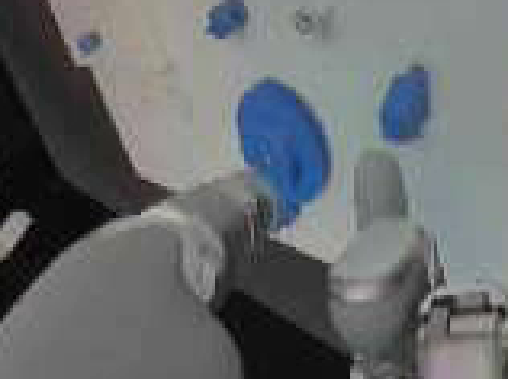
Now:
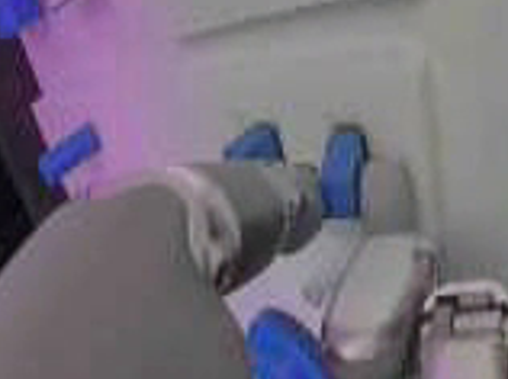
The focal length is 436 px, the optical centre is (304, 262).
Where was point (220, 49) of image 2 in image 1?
out of view
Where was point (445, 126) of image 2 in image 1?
out of view
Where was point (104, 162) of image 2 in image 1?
out of view
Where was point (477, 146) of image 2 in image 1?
out of view
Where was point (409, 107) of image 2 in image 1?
out of view
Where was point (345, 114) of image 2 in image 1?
out of view
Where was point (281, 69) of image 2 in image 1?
out of view
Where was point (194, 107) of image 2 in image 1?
out of view
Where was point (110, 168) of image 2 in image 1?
out of view
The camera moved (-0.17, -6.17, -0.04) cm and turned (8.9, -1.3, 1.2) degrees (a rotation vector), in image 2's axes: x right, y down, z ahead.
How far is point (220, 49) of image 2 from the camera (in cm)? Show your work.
In image 1: out of view, so can't triangulate
Depth by eye ≈ 15.6 cm
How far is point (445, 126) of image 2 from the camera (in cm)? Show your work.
In image 1: out of view, so can't triangulate
Depth by eye ≈ 11.8 cm
